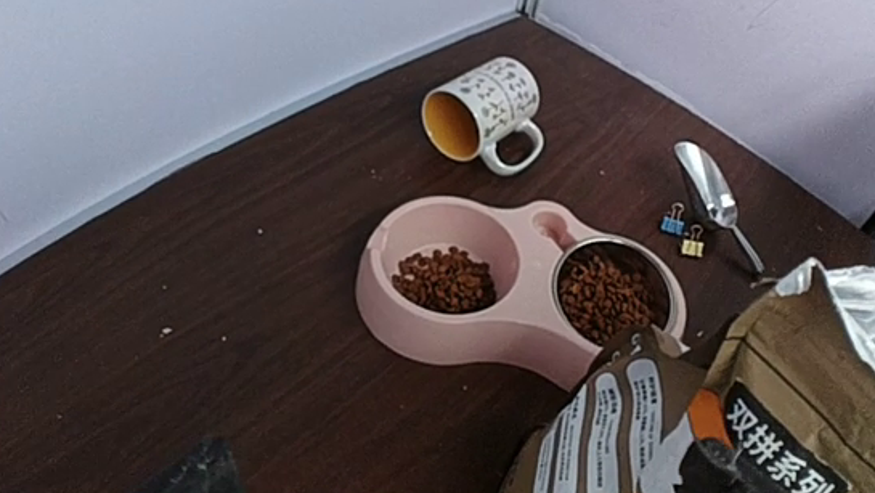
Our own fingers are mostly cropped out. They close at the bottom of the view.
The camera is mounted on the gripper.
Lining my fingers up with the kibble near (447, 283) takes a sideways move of 12 mm left.
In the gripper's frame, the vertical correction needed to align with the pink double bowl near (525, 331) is 188 mm down.
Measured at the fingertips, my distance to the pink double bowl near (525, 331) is 344 mm.
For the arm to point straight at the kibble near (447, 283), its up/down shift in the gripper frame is 181 mm down.
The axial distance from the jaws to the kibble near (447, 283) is 343 mm.
